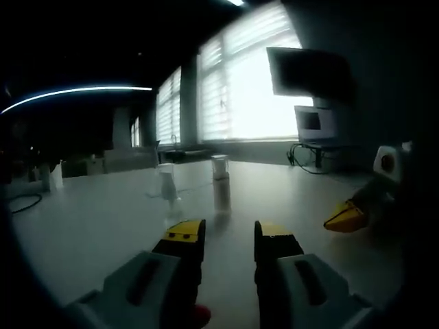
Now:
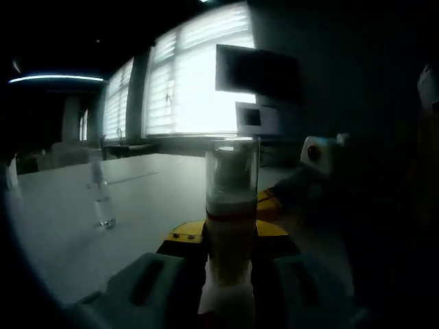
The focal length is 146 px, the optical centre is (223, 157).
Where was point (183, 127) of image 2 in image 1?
[239, 132]
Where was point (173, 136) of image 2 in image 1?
[231, 141]
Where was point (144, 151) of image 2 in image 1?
[201, 156]
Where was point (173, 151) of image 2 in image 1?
[232, 157]
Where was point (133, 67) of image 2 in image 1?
[182, 75]
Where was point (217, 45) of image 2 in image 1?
[267, 48]
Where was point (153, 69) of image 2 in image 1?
[203, 76]
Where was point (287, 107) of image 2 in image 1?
[343, 109]
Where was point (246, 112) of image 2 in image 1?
[306, 115]
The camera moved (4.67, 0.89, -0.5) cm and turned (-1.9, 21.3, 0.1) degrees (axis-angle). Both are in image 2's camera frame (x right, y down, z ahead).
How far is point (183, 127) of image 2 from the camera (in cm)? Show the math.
In image 1: (239, 132)
Lens distortion: small
Corrected for the turn = (239, 132) rotated by (1.9, -21.3, -0.1) degrees = (184, 126)
Shift in x = 184 - 183 = 1 px, too small to triangulate
Depth ~ 161.4 cm
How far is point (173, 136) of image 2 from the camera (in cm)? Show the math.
In image 1: (231, 141)
Lens distortion: small
Corrected for the turn = (231, 141) rotated by (1.9, -21.3, -0.1) degrees = (175, 135)
Shift in x = 175 - 173 = 2 px, too small to triangulate
Depth ~ 163.7 cm
